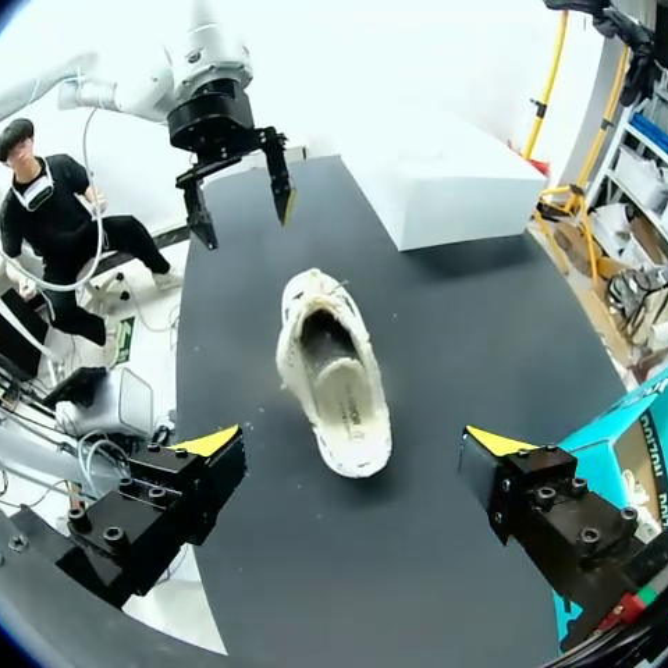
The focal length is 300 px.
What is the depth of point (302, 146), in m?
1.006
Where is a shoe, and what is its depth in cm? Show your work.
Location: (333, 368)
Endpoints: (287, 388), (377, 361)
Size in the image = √((377 - 287)² + (388 - 361)²) = 94 px
Physical size ≈ 8.6 cm
Depth = focal length × physical size / size in the image = 300 × 8.6 / 94 = 27.4 cm
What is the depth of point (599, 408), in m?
0.323
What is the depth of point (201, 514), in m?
0.063
